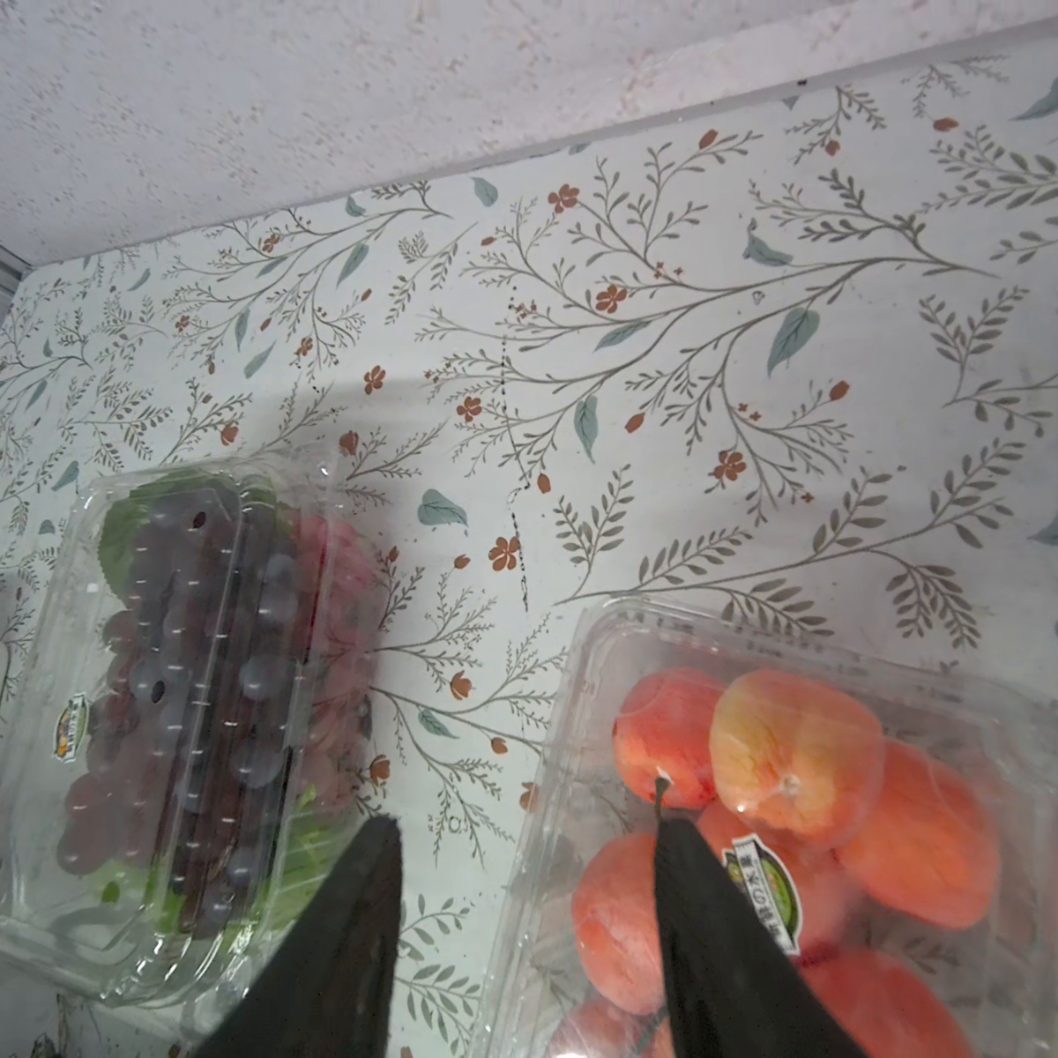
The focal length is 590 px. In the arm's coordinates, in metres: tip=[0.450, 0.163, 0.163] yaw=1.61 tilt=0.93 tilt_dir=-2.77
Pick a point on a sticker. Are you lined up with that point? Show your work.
Sticker: at (755, 865)
Spot straight below the gripper: (692, 817)
Offset right in the image ≈ 0.026 m
Offset up in the image ≈ -0.008 m
Image right, in the arm's axes = (cos(yaw), sin(yaw)) = (cos(1.61), sin(1.61)) = (-0.039, 0.999)
Image up, in the arm's axes = (-sin(yaw), cos(yaw)) = (-0.999, -0.039)
Move = offset right × image right + offset up × image up = 0.026 × (-0.039, 0.999) + (-0.008) × (-0.999, -0.039) = (0.007, 0.026) m
Goal = tip + move = (0.450, 0.163) + (0.007, 0.026) = (0.457, 0.189) m
Length of the move = √(0.007² + 0.026²) = 0.027 m
Lined up (within 0.02 m)? 0.027 ≥ 0.02, so no
